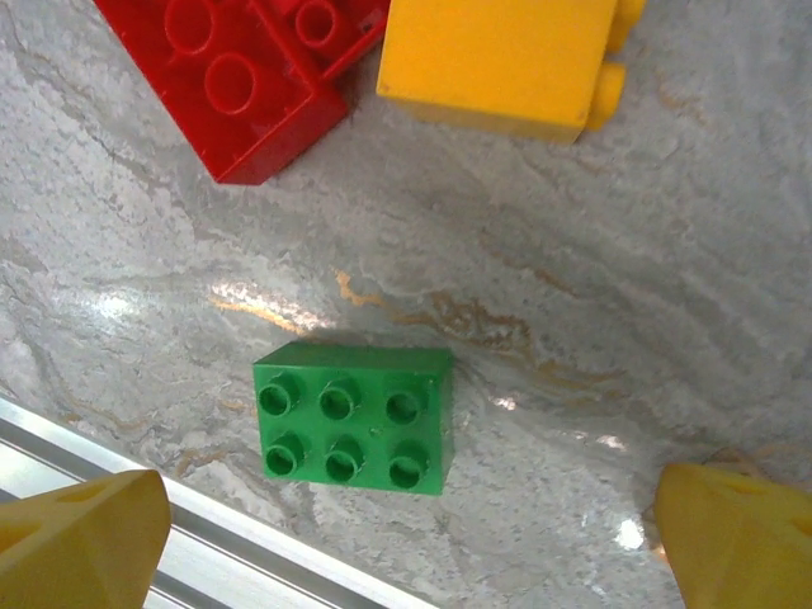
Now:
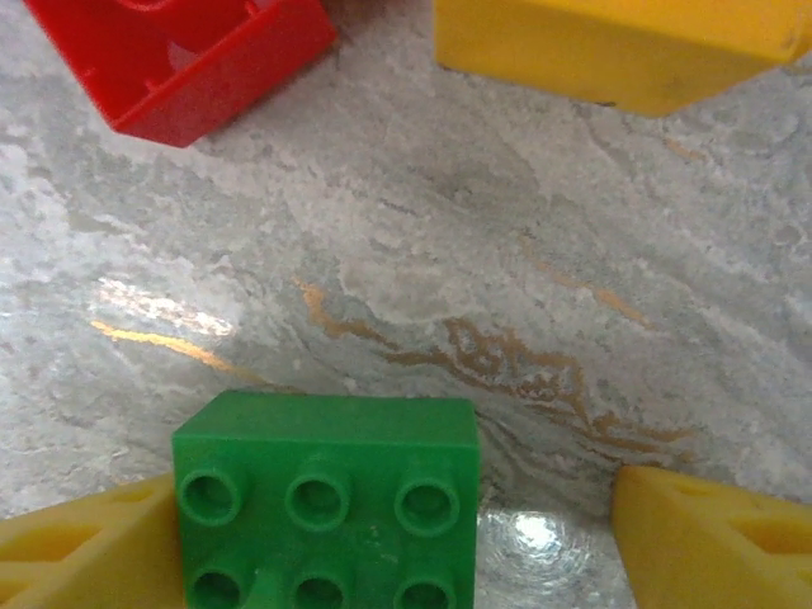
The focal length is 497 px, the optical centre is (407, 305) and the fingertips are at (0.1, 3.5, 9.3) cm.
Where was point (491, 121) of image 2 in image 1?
[454, 155]
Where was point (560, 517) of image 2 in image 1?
[519, 437]
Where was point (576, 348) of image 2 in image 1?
[524, 312]
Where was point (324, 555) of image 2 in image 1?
[342, 441]
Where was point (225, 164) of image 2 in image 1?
[285, 193]
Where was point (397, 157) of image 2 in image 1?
[393, 183]
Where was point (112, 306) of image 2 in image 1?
[220, 287]
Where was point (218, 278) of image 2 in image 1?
[283, 267]
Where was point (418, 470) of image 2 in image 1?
[397, 385]
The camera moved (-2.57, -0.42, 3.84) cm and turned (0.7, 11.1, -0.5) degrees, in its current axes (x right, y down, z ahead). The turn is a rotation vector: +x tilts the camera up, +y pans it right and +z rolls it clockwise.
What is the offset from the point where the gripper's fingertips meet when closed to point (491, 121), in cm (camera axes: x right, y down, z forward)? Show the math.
Same point in image 1: (454, 155)
Lens distortion: small
With the camera's turn undone = (454, 155) rotated by (-0.7, -11.1, 0.5) degrees = (359, 162)
Shift in x = 359 − 491 = -132 px
Pixels from centre = 359 − 407 = -48 px
Depth = (focal length × move right − pixels from centre × move ahead) / shift = (497 × (-2.57) − (-48) × 3.84) / (-132) = (-1277.29 − (-184.32)) / (-132) = -1092.97 / (-132) = 8.3 cm
Right of the camera = (x − centre x) × depth / focal length = (491 − 407) × 8.3 / 497 = 1.4 cm
Down from the camera = (y − centre y) × depth / focal length = (121 − 305) × 8.3 / 497 = -3.1 cm
Offset = (right, down, depth) − fingertips = (1.4, -3.1, 8.3) − (0.1, 3.5, 9.3) = (1.3, -6.6, -1.0) cm
Would the fingertips close on that exact spot? no
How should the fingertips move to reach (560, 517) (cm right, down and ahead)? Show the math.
Same point in image 1: (519, 437)
Lens distortion: small
With the camera's turn undone = (519, 437) rotated by (-0.7, -11.1, 0.5) degrees = (420, 441)
Shift in x = 420 − 560 = -140 px
Pixels from centre = 420 − 407 = 13 px
Depth = (focal length × move right − pixels from centre × move ahead) / shift = (497 × (-2.57) − 13 × 3.84) / (-140) = (-1277.29 − 49.92) / (-140) = -1327.21 / (-140) = 9.5 cm
Right of the camera = (x − centre x) × depth / focal length = (560 − 407) × 9.5 / 497 = 2.9 cm
Down from the camera = (y − centre y) × depth / focal length = (517 − 305) × 9.5 / 497 = 4.1 cm
Offset = (right, down, depth) − fingertips = (2.9, 4.1, 9.5) − (0.1, 3.5, 9.3) = (2.8, 0.6, 0.2) cm
Would the fingertips close on that exact spot? maybe
